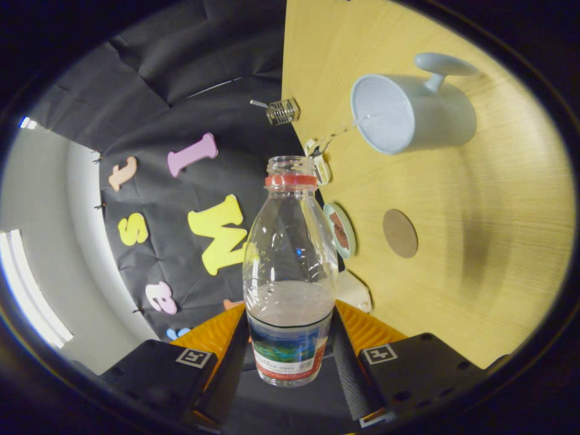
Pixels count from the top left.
1. Which would the camera see as farther away: the spot at [303, 90] or the spot at [293, 337]?
a. the spot at [303, 90] b. the spot at [293, 337]
a
2. Need depth of the spot at [188, 186] from the camera.
a. 39.2 cm b. 85.9 cm
b
3. Range to the spot at [346, 165]?
a. 48.4 cm b. 218.6 cm c. 102.9 cm
a
4. Please report the distance between the lens and the spot at [147, 188].
a. 22.0 cm b. 175.8 cm c. 87.9 cm d. 44.0 cm
c
